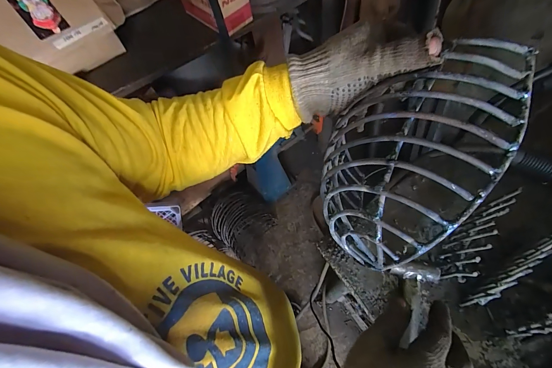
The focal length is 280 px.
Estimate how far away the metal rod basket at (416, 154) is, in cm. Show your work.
Edges: (531, 48), (337, 244)
Actual size ≈ 25.9 cm
Size in the image = √((531 − 337)² + (244 − 48)²) = 276 px
Distance from the camera = focal length × actual size ÷ size in the image = 280 × 25.9 ÷ 276 = 26.3 cm
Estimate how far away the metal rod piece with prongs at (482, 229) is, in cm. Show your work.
Edges: (506, 194), (461, 282)
Actual size ≈ 14.4 cm
Size in the image = √((506 − 461)² + (282 − 194)²) = 99 px
Distance from the camera = focal length × actual size ÷ size in the image = 280 × 14.4 ÷ 99 = 40.7 cm
